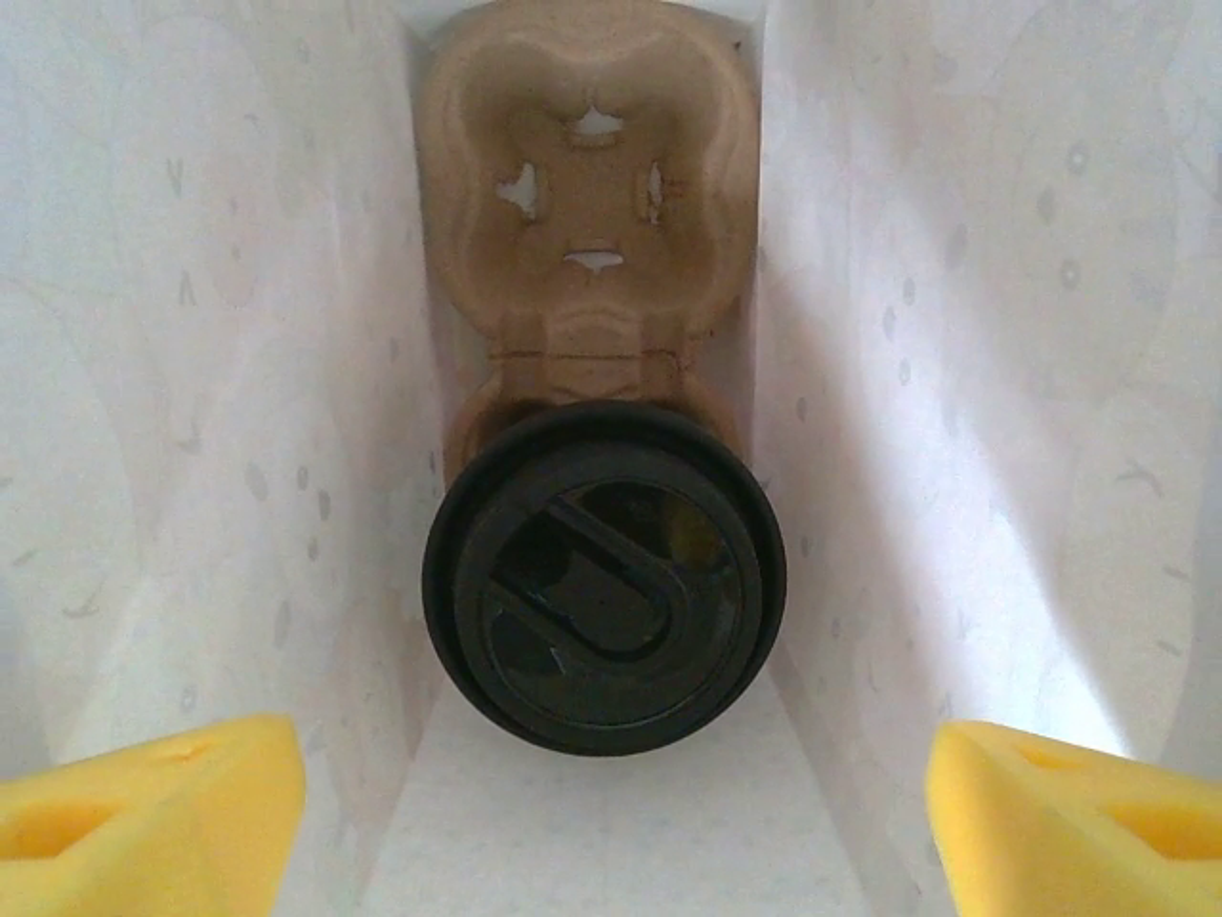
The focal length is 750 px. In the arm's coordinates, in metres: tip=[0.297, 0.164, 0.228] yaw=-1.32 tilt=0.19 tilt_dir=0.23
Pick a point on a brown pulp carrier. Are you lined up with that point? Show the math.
Brown pulp carrier: pixel (592, 191)
Spot straight below the gripper: (615, 545)
Error right in the picture ≈ -0.009 m
Error up in the picture ≈ 0.091 m
Picture right, in the arm's axes = (cos(yaw), sin(yaw)) = (cos(-1.32), sin(-1.32)) = (0.248, -0.969)
Picture up, in the arm's axes = (-sin(yaw), cos(yaw)) = (0.969, 0.248)
Move = error right · picture right + error up · picture up = -0.009 · (0.248, -0.969) + 0.091 · (0.969, 0.248) = (0.086, 0.031) m
New position = tip + move = (0.297, 0.164) + (0.086, 0.031) = (0.383, 0.195) m
Distance to move = √(0.086² + 0.031²) = 0.091 m
Lined up (within 0.02 m)? 0.091 ≥ 0.02, so no
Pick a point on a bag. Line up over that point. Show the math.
Bag: pixel (230, 381)
Spot straight below the gripper: (615, 545)
Error right in the picture ≈ -0.065 m
Error up in the picture ≈ 0.041 m
Picture right, in the arm's axes = (cos(yaw), sin(yaw)) = (cos(-1.32), sin(-1.32)) = (0.248, -0.969)
Picture up, in the arm's axes = (-sin(yaw), cos(yaw)) = (0.969, 0.248)
Move = error right · picture right + error up · picture up = -0.065 · (0.248, -0.969) + 0.041 · (0.969, 0.248) = (0.024, 0.073) m
New position = tip + move = (0.297, 0.164) + (0.024, 0.073) = (0.321, 0.237) m
Distance to move = √(0.024² + 0.073²) = 0.077 m
Lined up before the move (within 0.02 m)? 0.077 ≥ 0.02, so no
